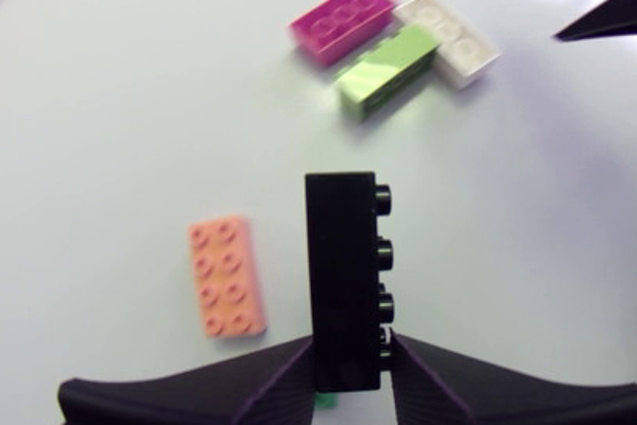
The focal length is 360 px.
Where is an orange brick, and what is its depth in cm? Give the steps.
Pixel: (227, 275)
Edge pixels: (216, 219), (235, 336)
Size in pixels = √((235 − 216)² + (336 − 219)²) = 119 px
Real size ≈ 6.2 cm
Depth = focal length × real size / size in pixels = 360 × 6.2 / 119 = 18.8 cm
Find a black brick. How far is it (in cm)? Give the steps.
Pixel: (345, 283)
Edge pixels: (347, 172), (356, 390)
Size in pixels = √((356 − 347)² + (390 − 172)²) = 218 px
Real size ≈ 7.3 cm
Depth = focal length × real size / size in pixels = 360 × 7.3 / 218 = 12.1 cm
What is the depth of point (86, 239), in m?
0.20
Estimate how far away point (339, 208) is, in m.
0.11
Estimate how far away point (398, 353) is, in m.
0.11
